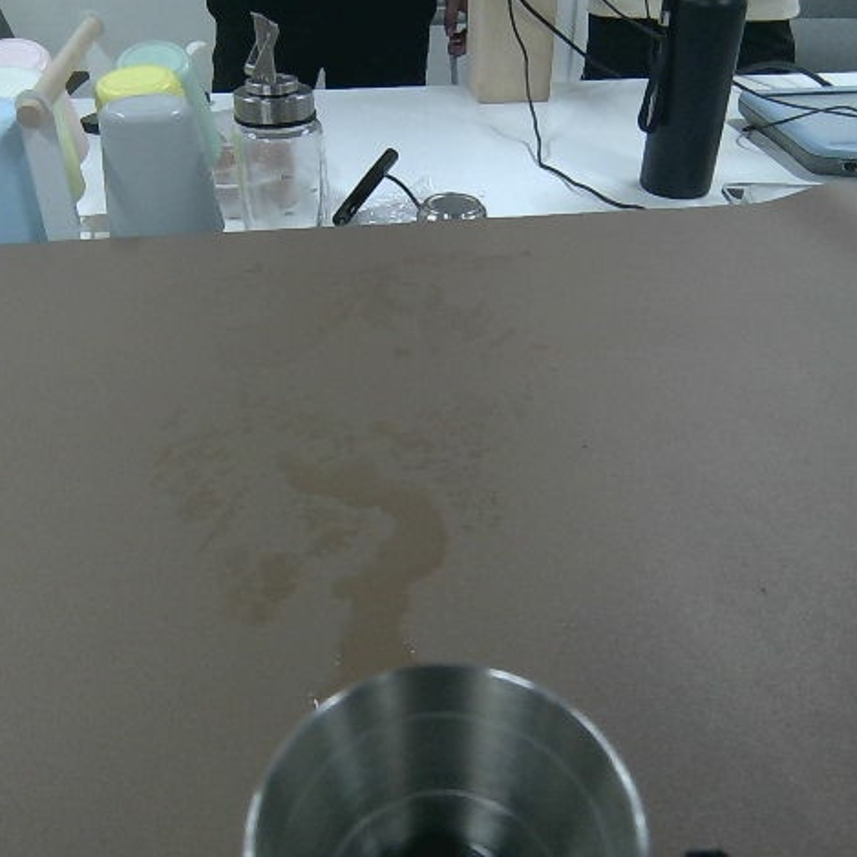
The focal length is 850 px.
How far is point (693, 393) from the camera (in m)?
0.383
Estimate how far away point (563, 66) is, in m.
1.123
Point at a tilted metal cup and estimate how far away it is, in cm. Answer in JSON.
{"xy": [450, 766], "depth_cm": 19.8}
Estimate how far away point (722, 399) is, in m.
0.379
